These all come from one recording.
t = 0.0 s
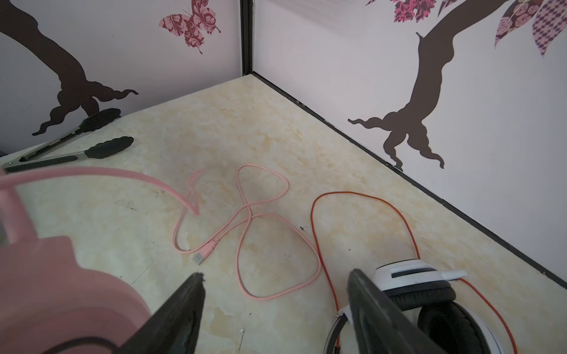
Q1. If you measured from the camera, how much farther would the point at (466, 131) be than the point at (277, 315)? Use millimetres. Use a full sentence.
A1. Relative to the point at (277, 315), the point at (466, 131) is further back by 116 mm.

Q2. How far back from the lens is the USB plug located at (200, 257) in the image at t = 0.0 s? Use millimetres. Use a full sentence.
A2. Seen from the camera, the USB plug located at (200, 257) in the image at t = 0.0 s lies at a depth of 339 mm.

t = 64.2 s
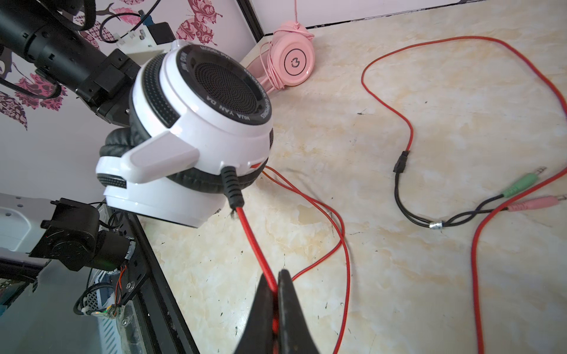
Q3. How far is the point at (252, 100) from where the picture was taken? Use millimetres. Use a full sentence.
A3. The photo places the point at (252, 100) at a depth of 154 mm.

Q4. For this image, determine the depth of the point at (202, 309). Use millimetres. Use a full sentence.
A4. Measured from the camera, the point at (202, 309) is 287 mm away.

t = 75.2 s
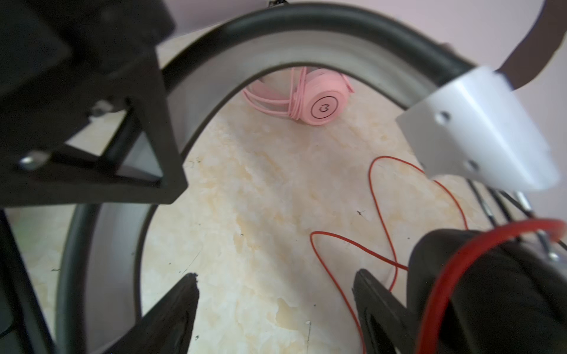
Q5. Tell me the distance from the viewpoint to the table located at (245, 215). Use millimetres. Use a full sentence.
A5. In camera coordinates, the table located at (245, 215) has a depth of 320 mm.

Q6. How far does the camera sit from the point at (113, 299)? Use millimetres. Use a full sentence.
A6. From the viewpoint of this photo, the point at (113, 299) is 95 mm away.

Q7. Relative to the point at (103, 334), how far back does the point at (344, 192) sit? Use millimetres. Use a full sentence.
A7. The camera's distance to the point at (344, 192) is greater than its distance to the point at (103, 334) by 277 mm.

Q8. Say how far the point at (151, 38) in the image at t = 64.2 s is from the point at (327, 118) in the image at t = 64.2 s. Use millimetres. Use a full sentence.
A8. The point at (151, 38) in the image at t = 64.2 s and the point at (327, 118) in the image at t = 64.2 s are 300 mm apart.

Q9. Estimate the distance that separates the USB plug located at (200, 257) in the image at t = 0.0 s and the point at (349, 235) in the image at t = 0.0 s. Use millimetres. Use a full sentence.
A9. The Euclidean distance from the USB plug located at (200, 257) in the image at t = 0.0 s to the point at (349, 235) in the image at t = 0.0 s measures 276 mm.

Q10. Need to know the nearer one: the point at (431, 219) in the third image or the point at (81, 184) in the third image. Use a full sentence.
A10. Looking at the point at (431, 219) in the third image and the point at (81, 184) in the third image, the camera sits closer to the point at (81, 184) in the third image.

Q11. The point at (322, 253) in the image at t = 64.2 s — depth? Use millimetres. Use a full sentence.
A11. The point at (322, 253) in the image at t = 64.2 s sits 256 mm from the camera.

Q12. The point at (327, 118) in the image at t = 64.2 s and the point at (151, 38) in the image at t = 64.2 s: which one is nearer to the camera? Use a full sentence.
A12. Out of the point at (327, 118) in the image at t = 64.2 s and the point at (151, 38) in the image at t = 64.2 s, closest to the camera is the point at (151, 38) in the image at t = 64.2 s.

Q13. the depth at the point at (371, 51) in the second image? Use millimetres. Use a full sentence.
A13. Seen from the camera, the point at (371, 51) in the second image lies at a depth of 430 mm.

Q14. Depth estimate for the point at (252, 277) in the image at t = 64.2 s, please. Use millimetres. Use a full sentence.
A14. Looking through the camera, the point at (252, 277) in the image at t = 64.2 s is about 280 mm away.

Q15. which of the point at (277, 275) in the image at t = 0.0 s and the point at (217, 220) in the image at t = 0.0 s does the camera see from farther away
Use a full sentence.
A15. Between the point at (217, 220) in the image at t = 0.0 s and the point at (277, 275) in the image at t = 0.0 s, the one that lies farther from the camera is the point at (217, 220) in the image at t = 0.0 s.

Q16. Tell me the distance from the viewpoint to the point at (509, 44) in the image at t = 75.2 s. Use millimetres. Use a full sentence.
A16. The range from the camera to the point at (509, 44) in the image at t = 75.2 s is 356 mm.

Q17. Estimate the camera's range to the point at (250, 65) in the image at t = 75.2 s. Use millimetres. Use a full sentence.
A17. From the lens, the point at (250, 65) in the image at t = 75.2 s is about 91 mm away.

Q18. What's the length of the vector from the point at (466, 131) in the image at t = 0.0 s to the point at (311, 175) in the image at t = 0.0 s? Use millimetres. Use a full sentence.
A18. The distance separating the point at (466, 131) in the image at t = 0.0 s and the point at (311, 175) in the image at t = 0.0 s is roughly 333 mm.

